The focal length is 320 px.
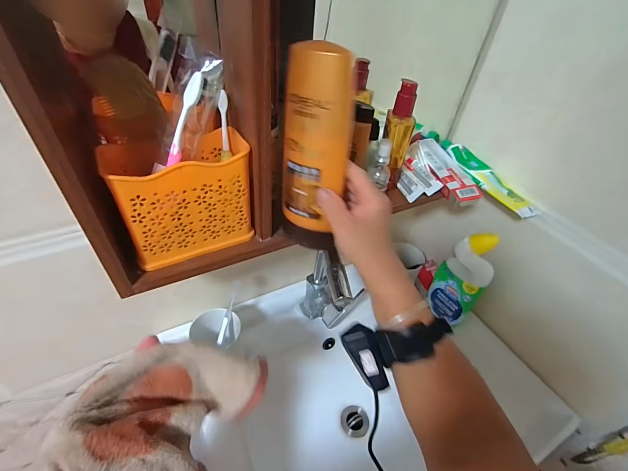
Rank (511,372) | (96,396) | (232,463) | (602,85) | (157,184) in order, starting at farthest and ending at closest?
(511,372) → (232,463) → (602,85) → (157,184) → (96,396)

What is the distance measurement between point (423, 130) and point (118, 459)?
25.63 inches

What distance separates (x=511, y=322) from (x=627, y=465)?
0.347 meters

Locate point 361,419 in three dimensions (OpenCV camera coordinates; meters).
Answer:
(0.095, 0.372, 0.636)

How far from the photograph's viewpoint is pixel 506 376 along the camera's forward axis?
0.624m

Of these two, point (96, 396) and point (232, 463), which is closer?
point (96, 396)

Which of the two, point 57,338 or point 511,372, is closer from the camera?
point 57,338

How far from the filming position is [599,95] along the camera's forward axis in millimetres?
398

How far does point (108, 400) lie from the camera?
0.800 ft

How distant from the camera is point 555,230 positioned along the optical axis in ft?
1.584

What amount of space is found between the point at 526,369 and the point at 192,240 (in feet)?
2.089

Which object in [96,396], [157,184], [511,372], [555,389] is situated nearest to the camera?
[96,396]

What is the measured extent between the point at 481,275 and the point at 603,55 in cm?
33.8

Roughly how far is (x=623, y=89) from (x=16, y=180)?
0.725 m

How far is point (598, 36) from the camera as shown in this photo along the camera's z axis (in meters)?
0.391

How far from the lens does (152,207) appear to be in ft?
0.976

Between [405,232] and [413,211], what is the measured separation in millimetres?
63

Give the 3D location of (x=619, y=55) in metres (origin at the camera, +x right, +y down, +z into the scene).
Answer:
(0.367, -0.216, 0.379)

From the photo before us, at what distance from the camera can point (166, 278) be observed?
0.348 meters

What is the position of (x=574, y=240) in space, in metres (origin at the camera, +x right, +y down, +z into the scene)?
(0.381, 0.007, 0.462)

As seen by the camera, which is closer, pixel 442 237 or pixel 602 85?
pixel 602 85

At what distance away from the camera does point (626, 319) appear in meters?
0.439

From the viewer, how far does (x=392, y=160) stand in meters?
0.477
